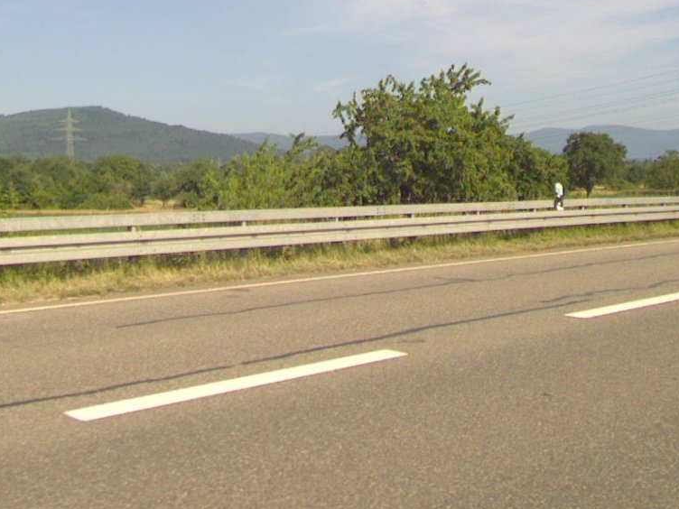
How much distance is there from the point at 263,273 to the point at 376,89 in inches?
989

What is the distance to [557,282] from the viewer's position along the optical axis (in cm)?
1220

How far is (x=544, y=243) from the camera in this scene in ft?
58.5

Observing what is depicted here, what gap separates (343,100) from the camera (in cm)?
3836

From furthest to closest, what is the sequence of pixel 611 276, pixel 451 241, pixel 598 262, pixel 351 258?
1. pixel 451 241
2. pixel 598 262
3. pixel 351 258
4. pixel 611 276

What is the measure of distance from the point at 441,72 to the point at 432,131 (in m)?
4.92

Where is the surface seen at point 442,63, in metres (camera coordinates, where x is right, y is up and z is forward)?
(4.37, 7.90, 38.70)

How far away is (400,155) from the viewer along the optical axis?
42.6 meters

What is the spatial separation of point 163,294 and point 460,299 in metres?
3.39

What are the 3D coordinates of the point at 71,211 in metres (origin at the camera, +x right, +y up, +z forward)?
(-3.39, 0.51, 11.04)

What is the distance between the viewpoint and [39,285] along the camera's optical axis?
1046 centimetres

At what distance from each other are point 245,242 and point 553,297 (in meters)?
4.36

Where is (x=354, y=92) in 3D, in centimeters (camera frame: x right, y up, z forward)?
(61, 668, 3833)

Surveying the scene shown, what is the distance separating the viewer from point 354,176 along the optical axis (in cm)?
3638

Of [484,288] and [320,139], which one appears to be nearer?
[484,288]

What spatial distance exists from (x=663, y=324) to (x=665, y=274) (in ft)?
14.1

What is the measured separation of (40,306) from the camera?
9240 mm

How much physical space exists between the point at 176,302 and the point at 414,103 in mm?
28878

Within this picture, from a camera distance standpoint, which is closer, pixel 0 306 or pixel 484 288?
pixel 0 306

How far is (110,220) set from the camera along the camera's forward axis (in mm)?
11463

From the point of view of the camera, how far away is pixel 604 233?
19.9 meters

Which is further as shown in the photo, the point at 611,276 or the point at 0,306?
the point at 611,276

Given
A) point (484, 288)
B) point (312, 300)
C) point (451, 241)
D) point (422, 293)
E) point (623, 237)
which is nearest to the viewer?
point (312, 300)
